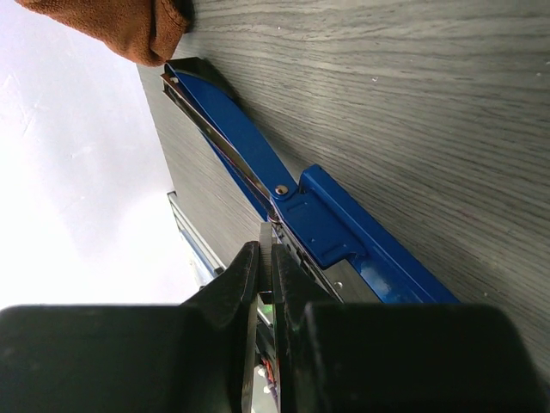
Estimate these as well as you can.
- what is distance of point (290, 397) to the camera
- 2.9 in
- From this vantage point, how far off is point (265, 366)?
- 15.5 in
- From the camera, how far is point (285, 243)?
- 6.4 in
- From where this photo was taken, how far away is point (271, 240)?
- 5.7 in
